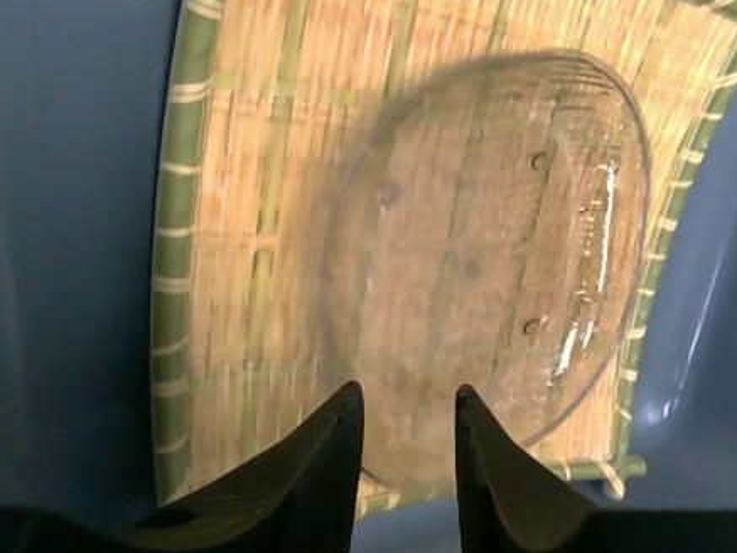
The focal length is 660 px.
**Depth estimate for pixel (419, 402), please. (in cm) Just the number.**
23.1

**Depth estimate for pixel (162, 257), please. (in cm) Just the number.**
17.5

**Depth estimate for pixel (166, 447), please. (in cm) Just the number.**
18.9

**Depth estimate for pixel (216, 386), please. (in cm) Just the number.**
19.3

**Depth estimate for pixel (483, 83), please. (in cm) Just the number.**
20.3

